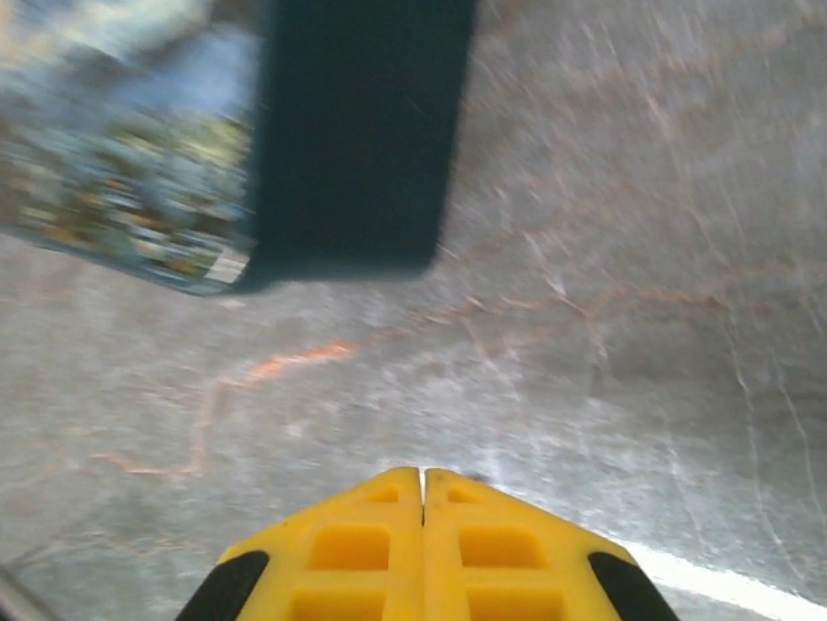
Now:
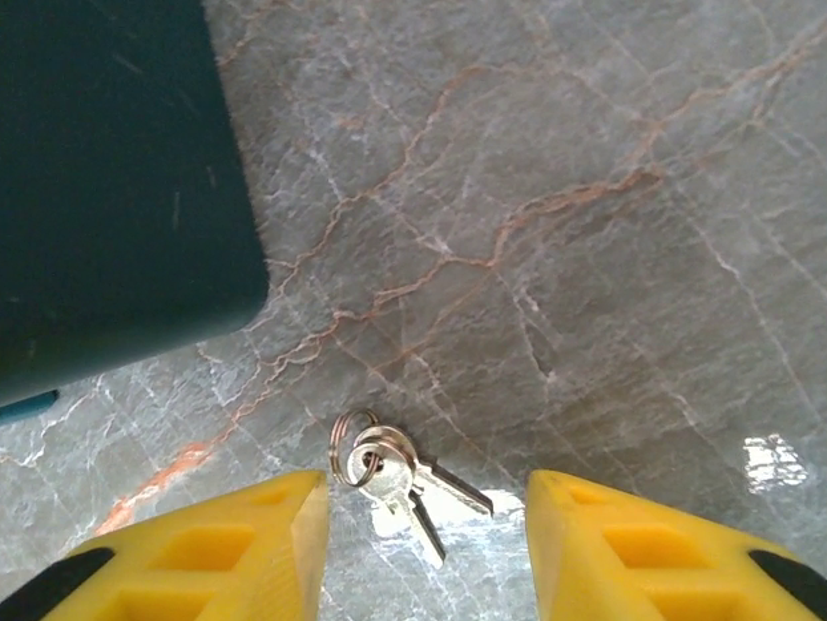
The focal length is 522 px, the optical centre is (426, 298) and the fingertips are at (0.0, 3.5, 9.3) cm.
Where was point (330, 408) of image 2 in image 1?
[441, 359]
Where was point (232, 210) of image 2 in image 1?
[427, 201]
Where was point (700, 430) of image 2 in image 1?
[677, 479]
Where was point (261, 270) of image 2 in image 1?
[430, 249]
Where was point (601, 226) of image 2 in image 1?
[669, 321]
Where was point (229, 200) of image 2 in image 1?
[429, 194]
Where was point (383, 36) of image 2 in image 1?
[580, 139]
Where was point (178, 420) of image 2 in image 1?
[338, 323]
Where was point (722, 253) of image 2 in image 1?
[742, 373]
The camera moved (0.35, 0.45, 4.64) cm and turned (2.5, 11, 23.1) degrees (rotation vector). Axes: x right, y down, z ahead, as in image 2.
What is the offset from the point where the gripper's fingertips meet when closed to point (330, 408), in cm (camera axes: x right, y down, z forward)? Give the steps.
In image 1: (441, 359)
Lens distortion: small
With the camera's turn undone = (441, 359) rotated by (-2.5, -11, -23.1) degrees = (370, 391)
Parallax in x = 370 - 330 = 40 px
Pixels from centre = 370 - 426 = -56 px
Depth = (focal length * move right - pixels from centre * move ahead) / parallax = (522 * 0.35 - (-56) * 4.64) / 40 = (182.7 - (-259.84)) / 40 = 442.54 / 40 = 11.1 cm
Right of the camera = (x - centre x) * depth / focal length = (330 - 426) * 11.1 / 522 = -2.0 cm
Down from the camera = (y - centre y) * depth / focal length = (408 - 298) * 11.1 / 522 = 2.3 cm
From the fingertips = (right, down, depth) - fingertips = (-2.0, 2.3, 11.1) - (0.0, 3.5, 9.3) = (-2.0, -1.2, 1.8) cm
Would closing now pinch that exact spot? no
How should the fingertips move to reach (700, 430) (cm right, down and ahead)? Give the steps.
In image 1: (677, 479)
Lens distortion: small
With the camera's turn undone = (677, 479) rotated by (-2.5, -11, -23.1) degrees = (617, 402)
Parallax in x = 617 - 700 = -83 px
Pixels from centre = 617 - 426 = 191 px
Depth = (focal length * move right - pixels from centre * move ahead) / parallax = (522 * 0.35 - 191 * 4.64) / (-83) = (182.7 - 886.24) / (-83) = -703.54 / (-83) = 8.5 cm
Right of the camera = (x - centre x) * depth / focal length = (700 - 426) * 8.5 / 522 = 4.5 cm
Down from the camera = (y - centre y) * depth / focal length = (430 - 298) * 8.5 / 522 = 2.1 cm
From the fingertips = (right, down, depth) - fingertips = (4.5, 2.1, 8.5) - (0.0, 3.5, 9.3) = (4.5, -1.4, -0.8) cm
Would closing now pinch that exact spot? maybe
